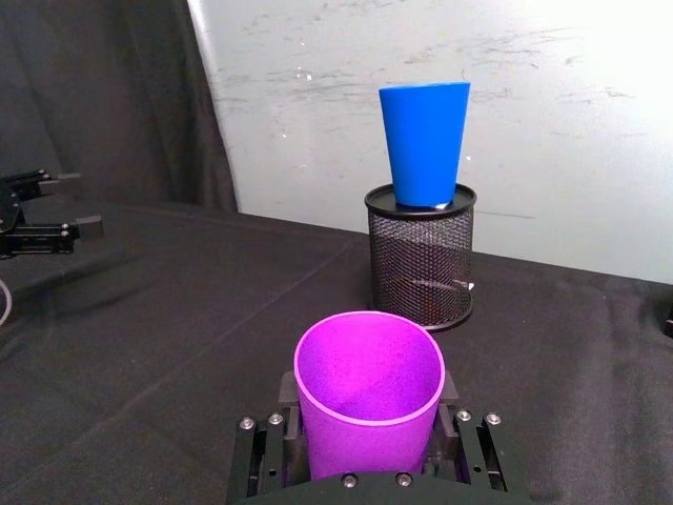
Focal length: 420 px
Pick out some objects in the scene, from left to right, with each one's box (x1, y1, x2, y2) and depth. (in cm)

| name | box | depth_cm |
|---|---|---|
| black mesh pen holder | [365, 184, 476, 330] | 30.2 |
| blue cup | [379, 82, 470, 207] | 27.4 |

